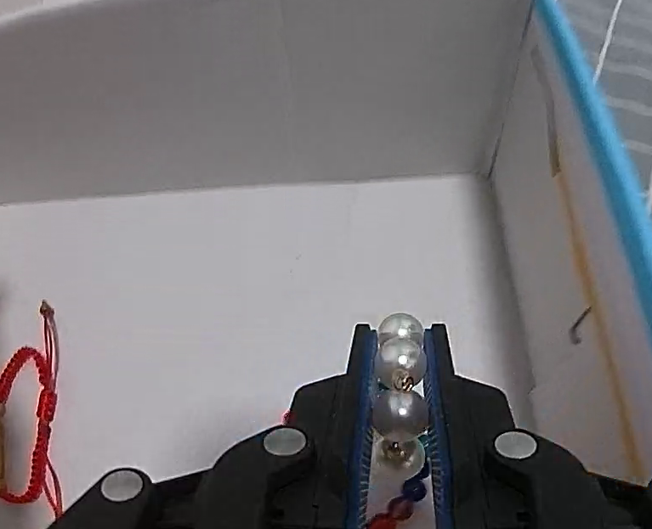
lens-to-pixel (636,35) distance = 317 millimeters.
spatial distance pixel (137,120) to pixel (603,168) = 195 millimeters.
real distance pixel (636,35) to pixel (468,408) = 367 millimeters.
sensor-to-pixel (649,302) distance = 103 millimeters.
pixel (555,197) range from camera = 161 millimeters.
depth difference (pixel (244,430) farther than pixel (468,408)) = 126 millimeters.
